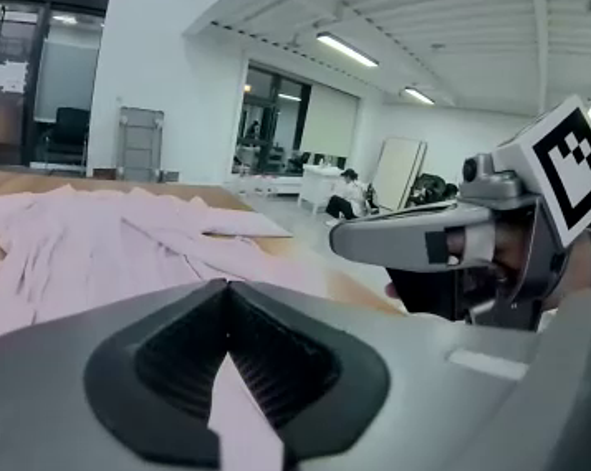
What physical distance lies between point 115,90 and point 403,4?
12.412ft

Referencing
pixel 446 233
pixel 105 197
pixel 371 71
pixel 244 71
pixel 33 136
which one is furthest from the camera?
pixel 371 71

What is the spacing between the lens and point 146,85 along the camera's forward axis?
2.649 m

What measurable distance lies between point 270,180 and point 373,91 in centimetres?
388.8

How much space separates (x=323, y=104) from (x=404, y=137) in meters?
2.353

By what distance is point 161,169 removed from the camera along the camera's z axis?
10.998 ft

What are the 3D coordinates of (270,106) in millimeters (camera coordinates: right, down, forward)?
(-401, -2524, 4498)

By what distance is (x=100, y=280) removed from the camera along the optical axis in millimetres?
311

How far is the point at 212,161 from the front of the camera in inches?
153.57

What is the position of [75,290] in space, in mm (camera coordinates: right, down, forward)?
(-293, 99, 272)

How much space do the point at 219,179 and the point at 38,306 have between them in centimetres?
420.1

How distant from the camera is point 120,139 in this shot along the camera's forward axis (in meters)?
2.703

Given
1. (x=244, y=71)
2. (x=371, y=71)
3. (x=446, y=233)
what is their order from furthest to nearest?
(x=371, y=71)
(x=244, y=71)
(x=446, y=233)

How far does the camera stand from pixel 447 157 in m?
5.560

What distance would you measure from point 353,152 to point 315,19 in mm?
3867

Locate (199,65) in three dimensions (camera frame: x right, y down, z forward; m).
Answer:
(-1.377, -2.586, 3.009)

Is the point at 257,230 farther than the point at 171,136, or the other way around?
the point at 171,136

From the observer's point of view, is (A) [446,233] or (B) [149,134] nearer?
(A) [446,233]

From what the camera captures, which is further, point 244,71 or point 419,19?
point 244,71

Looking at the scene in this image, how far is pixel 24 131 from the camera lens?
1.964 metres

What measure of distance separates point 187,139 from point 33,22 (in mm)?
3079

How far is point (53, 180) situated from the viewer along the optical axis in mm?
559

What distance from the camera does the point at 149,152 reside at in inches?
119.54
